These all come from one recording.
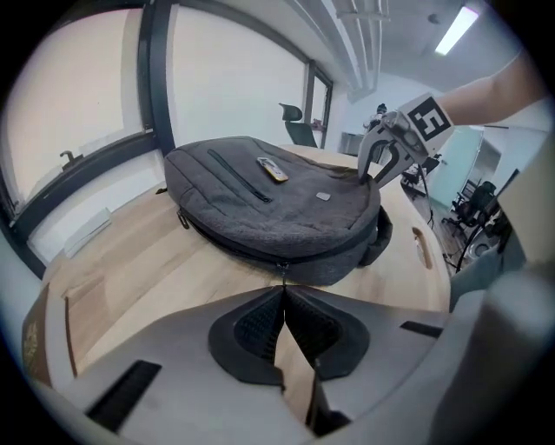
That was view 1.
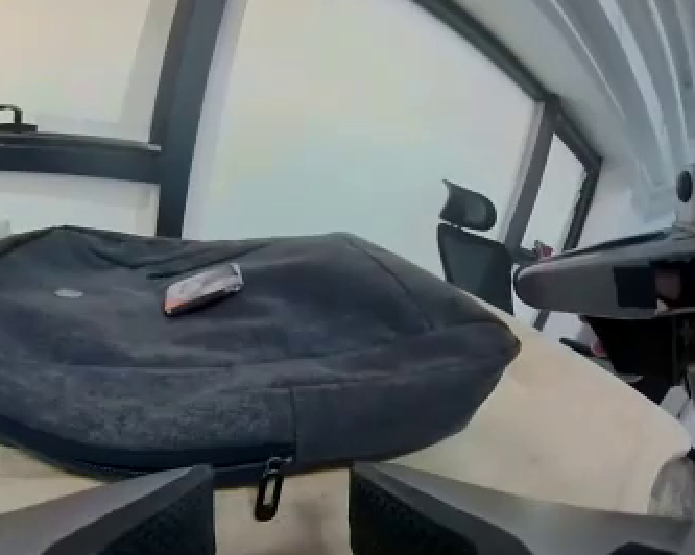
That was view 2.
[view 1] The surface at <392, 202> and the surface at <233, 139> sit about 0.44 m from each other.
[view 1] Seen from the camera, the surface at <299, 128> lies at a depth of 1.06 m.
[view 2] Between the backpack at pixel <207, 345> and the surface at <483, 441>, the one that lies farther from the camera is the surface at <483, 441>.
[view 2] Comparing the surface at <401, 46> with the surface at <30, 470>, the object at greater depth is the surface at <401, 46>.
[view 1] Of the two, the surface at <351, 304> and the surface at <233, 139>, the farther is the surface at <233, 139>.
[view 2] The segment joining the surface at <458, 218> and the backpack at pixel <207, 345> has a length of 1.21 m.
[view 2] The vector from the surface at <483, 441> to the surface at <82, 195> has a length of 0.98 m.
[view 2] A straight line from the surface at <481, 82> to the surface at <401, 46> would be 0.46 m long.
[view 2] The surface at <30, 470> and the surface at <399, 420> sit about 0.19 m from each other.
